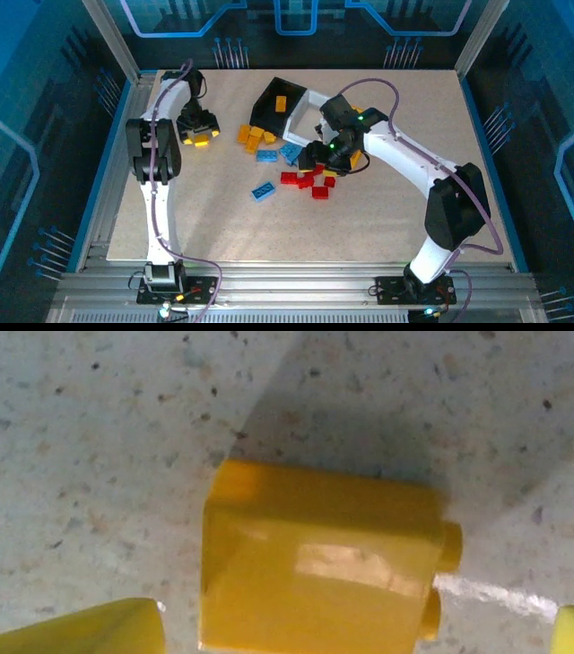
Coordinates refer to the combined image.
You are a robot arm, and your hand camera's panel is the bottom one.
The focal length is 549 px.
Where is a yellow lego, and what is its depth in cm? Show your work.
Location: (322, 566)
Endpoints: (203, 552), (435, 578)
Apparent size = sqrt((435 - 203)^2 + (578 - 552)^2) = 233 px
Actual size ≈ 3.8 cm
Distance from the camera = focal length * actual size / apparent size = 549 * 3.8 / 233 = 9.0 cm
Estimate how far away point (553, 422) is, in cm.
9.4
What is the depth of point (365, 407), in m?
0.093
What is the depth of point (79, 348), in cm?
8.9
